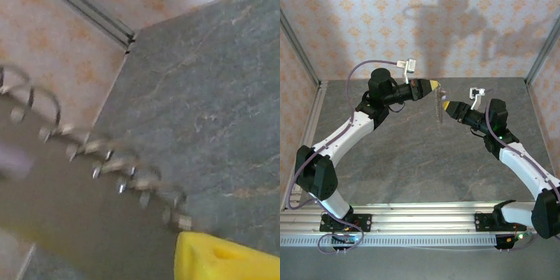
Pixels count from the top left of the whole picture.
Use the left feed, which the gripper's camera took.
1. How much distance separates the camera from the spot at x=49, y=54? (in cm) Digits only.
82.6
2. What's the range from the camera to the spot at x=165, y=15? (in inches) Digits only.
31.2
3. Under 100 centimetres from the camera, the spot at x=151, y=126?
Yes.
